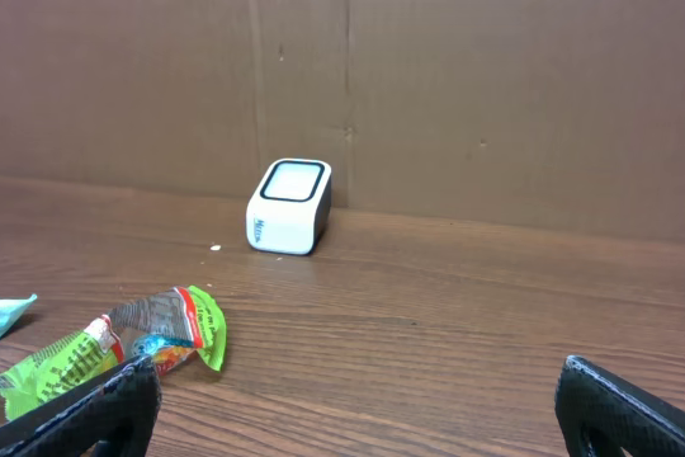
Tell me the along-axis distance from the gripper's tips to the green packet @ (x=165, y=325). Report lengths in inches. 7.7 in
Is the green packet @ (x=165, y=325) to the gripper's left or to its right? left
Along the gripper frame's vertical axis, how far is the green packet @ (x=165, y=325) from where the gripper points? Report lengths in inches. 5.5 in down
